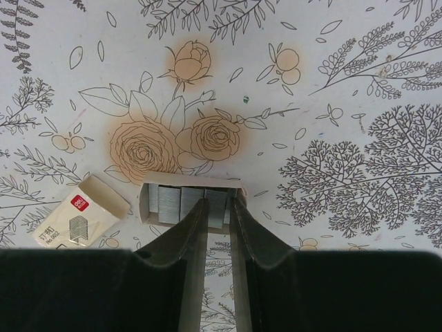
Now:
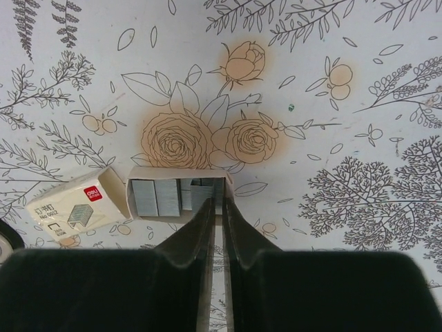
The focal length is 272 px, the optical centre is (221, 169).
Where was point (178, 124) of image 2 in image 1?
[141, 132]
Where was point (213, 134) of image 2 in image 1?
[176, 137]
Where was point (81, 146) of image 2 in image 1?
[56, 166]
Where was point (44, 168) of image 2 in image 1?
[26, 192]
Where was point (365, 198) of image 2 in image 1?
[341, 180]
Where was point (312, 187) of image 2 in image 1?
[285, 176]
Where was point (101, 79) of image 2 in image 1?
[61, 98]
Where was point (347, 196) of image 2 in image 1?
[322, 180]
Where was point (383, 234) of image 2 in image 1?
[368, 214]
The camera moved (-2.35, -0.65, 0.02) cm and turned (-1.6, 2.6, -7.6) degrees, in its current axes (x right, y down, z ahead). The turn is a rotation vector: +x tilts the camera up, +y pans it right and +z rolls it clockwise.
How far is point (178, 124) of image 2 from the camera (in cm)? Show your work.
Match in image 1: (141, 132)
Lens distortion: small
Without the rotation = (141, 132) rotated by (1.6, -2.6, 7.6) degrees = (133, 112)
Parallax in x = 133 - 178 = -45 px
Pixels from centre = 133 - 221 = -88 px
Depth = (focal length * move right - pixels from centre * move ahead) / parallax = (272 * (-2.35) - (-88) * 0.02) / (-45) = (-639.2 - (-1.76)) / (-45) = -637.44 / (-45) = 14.2 cm
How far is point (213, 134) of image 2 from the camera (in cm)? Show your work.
Match in image 1: (176, 137)
Lens distortion: small
Without the rotation = (176, 137) rotated by (1.6, -2.6, 7.6) degrees = (168, 122)
Parallax in x = 168 - 213 = -45 px
Pixels from centre = 168 - 221 = -53 px
Depth = (focal length * move right - pixels from centre * move ahead) / parallax = (272 * (-2.35) - (-53) * 0.02) / (-45) = (-639.2 - (-1.06)) / (-45) = -638.14 / (-45) = 14.2 cm
